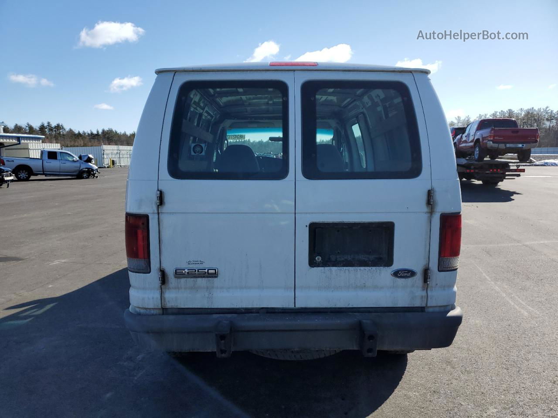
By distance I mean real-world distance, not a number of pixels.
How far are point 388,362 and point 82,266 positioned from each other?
5.06 metres

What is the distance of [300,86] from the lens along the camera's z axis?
2697 millimetres

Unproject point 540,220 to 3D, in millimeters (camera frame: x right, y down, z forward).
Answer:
(6746, 298, 10203)

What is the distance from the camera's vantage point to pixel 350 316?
266 centimetres

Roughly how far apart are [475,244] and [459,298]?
10.6 ft

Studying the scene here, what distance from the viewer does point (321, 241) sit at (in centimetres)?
269

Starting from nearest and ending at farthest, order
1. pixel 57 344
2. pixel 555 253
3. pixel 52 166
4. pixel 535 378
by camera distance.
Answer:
1. pixel 535 378
2. pixel 57 344
3. pixel 555 253
4. pixel 52 166

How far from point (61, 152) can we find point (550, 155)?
6658cm

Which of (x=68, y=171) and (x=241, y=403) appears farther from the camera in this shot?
(x=68, y=171)

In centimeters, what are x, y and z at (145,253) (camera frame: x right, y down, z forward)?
(-89, 30, 265)

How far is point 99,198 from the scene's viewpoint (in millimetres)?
15484

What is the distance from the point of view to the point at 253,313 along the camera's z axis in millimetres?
2697

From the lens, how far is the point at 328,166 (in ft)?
8.76

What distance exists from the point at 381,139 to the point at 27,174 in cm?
2794

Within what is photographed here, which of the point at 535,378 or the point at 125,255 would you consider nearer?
the point at 535,378

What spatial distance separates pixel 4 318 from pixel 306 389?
350 centimetres

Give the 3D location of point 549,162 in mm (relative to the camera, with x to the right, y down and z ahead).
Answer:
(28375, -4870, 41531)

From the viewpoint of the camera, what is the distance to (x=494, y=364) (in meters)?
3.38

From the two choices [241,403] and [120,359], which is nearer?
[241,403]

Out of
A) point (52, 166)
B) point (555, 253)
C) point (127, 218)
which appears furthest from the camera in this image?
point (52, 166)

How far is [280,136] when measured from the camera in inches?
108

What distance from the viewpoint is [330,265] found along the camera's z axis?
270cm

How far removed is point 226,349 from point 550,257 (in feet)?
21.6
